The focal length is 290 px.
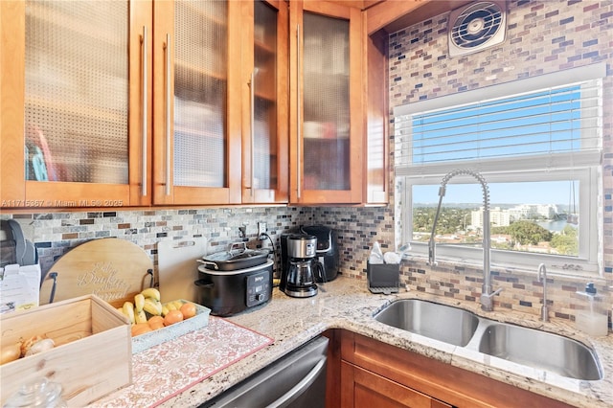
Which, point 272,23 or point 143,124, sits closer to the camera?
point 143,124

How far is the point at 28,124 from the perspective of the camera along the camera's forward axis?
2.47 feet

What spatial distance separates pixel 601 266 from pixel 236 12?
1824mm

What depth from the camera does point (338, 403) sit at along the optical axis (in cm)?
124

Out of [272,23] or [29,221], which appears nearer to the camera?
[29,221]

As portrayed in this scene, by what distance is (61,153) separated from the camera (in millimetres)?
819

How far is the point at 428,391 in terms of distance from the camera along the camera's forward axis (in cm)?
100

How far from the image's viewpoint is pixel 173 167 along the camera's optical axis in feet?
3.38

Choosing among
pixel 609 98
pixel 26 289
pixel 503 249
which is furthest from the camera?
pixel 503 249

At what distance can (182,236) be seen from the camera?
1.38m

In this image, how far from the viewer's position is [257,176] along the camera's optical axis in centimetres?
132

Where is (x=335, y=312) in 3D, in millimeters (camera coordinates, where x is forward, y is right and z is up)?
(1281, 130, -485)

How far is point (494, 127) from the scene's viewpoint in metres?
1.40

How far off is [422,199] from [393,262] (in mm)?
417

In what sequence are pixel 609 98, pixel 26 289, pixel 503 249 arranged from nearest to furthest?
pixel 26 289 → pixel 609 98 → pixel 503 249

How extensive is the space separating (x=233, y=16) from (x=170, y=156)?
681mm

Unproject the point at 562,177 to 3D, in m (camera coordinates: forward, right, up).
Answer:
(1.25, 1.12, 0.11)

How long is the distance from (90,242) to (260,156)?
2.48 ft

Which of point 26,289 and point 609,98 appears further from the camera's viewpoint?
point 609,98

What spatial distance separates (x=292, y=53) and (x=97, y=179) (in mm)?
1054

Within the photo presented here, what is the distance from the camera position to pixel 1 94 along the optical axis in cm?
70

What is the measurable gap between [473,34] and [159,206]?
163 centimetres

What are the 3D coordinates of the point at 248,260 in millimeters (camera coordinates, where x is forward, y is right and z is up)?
(1278, -258, -254)
